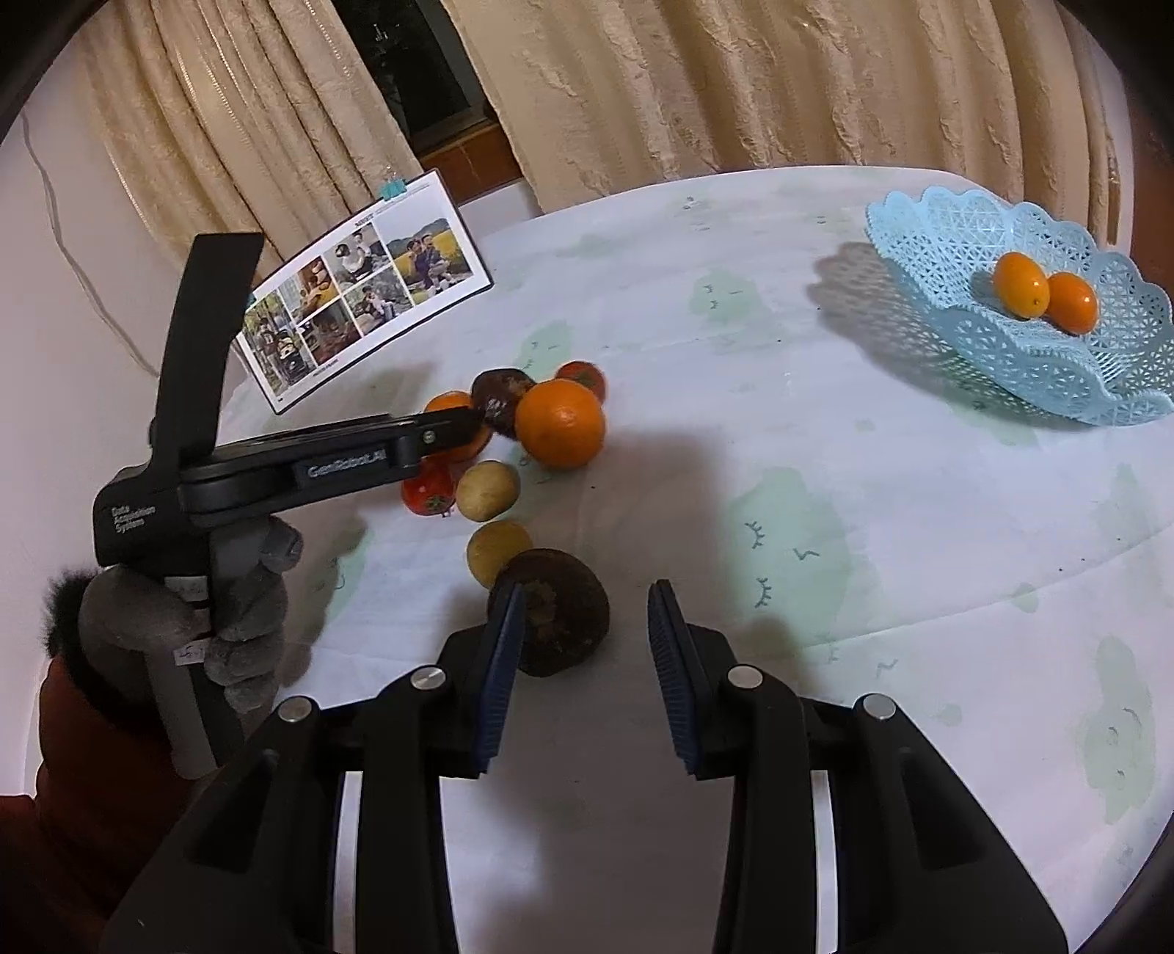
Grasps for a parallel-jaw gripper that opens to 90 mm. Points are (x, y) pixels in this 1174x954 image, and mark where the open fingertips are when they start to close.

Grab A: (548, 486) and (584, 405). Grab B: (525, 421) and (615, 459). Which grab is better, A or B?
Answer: A

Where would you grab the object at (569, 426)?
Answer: [[514, 482], [612, 398]]

